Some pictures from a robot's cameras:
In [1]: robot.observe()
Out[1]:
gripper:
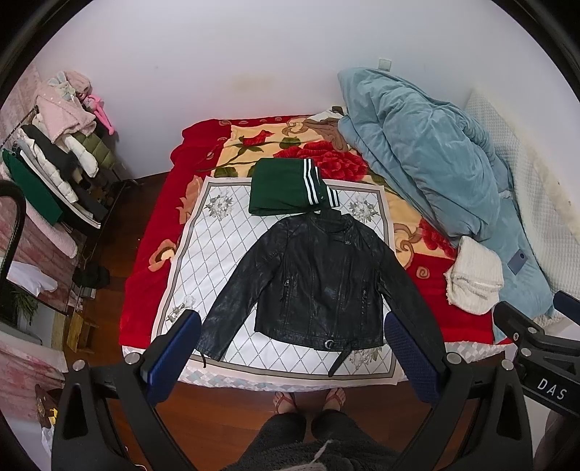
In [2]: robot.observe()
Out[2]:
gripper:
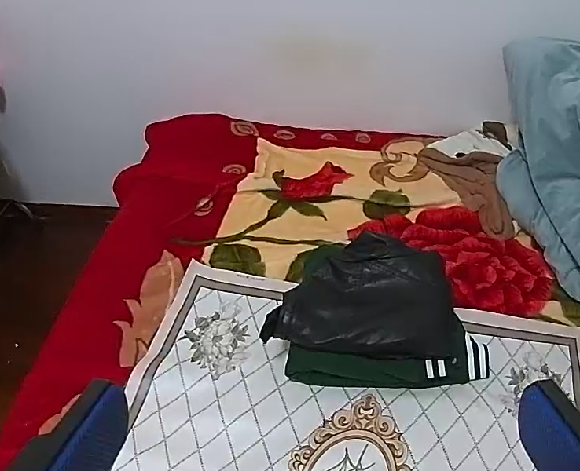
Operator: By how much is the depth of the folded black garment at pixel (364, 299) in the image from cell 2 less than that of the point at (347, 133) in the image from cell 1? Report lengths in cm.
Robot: 23.5 cm
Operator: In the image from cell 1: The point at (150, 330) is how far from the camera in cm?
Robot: around 60.1 cm
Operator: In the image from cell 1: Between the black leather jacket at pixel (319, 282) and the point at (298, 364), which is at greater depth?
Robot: the black leather jacket at pixel (319, 282)
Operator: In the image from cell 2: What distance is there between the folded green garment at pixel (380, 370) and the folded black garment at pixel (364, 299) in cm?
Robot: around 12.0 cm
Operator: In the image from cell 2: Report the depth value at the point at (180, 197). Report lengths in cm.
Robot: around 116.8 cm
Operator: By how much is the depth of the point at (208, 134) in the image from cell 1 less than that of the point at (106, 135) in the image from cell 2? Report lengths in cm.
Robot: 37.2 cm
